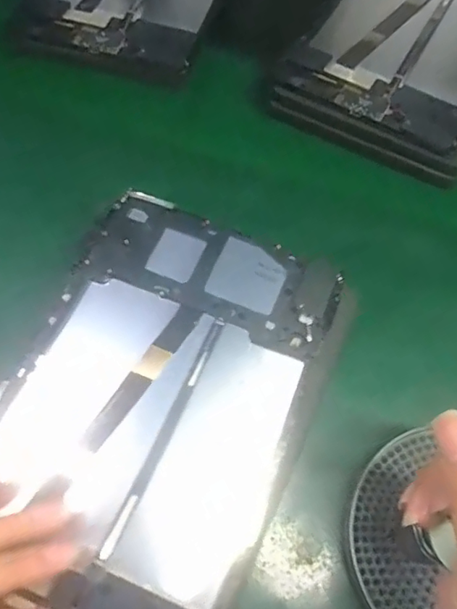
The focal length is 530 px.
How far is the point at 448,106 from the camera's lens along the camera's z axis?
38.0 centimetres

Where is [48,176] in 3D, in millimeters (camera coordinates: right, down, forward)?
(-167, -119, 498)

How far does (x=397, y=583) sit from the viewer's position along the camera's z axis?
0.870ft

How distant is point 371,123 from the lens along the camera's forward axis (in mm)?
380

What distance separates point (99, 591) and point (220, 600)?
0.180 feet

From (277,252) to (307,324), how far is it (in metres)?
0.051

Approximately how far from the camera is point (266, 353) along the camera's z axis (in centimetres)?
29.6

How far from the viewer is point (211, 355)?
0.293 m

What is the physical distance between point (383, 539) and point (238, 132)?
0.288m

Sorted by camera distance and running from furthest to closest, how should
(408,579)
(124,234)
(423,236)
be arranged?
(423,236), (124,234), (408,579)

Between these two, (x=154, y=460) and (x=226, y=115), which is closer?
(x=154, y=460)

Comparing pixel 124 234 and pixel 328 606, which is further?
pixel 124 234

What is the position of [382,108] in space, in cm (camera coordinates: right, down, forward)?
(11.2, -14.2, 38.4)

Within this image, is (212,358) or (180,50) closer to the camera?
(212,358)

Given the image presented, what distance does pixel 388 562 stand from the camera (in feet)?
0.883

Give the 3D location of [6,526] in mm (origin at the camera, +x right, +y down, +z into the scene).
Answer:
(-97, 97, 236)

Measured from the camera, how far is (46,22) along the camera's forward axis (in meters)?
0.425

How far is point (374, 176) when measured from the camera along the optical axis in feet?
1.257

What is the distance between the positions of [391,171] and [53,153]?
293mm

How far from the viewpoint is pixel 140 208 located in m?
0.335

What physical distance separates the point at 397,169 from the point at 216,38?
192mm

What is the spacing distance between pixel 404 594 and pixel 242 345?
0.486 ft

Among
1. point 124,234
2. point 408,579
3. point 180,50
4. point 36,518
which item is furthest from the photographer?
point 180,50
